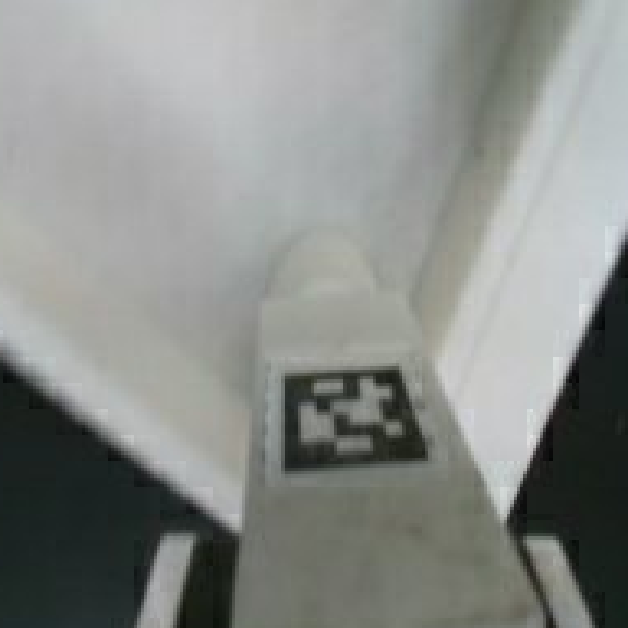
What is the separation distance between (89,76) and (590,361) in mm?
141

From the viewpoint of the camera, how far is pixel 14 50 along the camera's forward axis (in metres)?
0.12

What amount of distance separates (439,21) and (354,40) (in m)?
0.02

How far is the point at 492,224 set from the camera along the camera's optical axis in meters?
0.11

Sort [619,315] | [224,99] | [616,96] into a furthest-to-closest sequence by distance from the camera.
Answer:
[619,315] > [224,99] > [616,96]

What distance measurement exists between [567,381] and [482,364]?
0.162ft

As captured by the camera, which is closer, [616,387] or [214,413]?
[214,413]

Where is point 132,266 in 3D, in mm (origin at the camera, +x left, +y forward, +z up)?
(46, 133, 7)

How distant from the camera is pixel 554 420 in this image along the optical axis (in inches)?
5.99

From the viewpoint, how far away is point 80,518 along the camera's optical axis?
149 millimetres

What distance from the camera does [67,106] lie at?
0.410 ft

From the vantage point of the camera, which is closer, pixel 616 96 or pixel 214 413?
pixel 616 96

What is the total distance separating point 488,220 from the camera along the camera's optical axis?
0.379 feet

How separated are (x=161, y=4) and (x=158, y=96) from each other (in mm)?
12

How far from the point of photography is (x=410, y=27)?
126 mm

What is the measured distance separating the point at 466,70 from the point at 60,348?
4.05 inches

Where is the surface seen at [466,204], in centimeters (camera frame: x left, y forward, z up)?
(-3.8, 12.7, 1.5)

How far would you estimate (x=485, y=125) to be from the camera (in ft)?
0.42

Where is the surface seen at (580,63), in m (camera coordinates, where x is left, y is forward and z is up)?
(-0.055, 0.105, 0.029)

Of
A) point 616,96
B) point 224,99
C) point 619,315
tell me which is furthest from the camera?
point 619,315

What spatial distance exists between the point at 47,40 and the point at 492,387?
0.11m

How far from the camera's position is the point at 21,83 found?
124mm

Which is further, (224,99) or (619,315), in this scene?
(619,315)
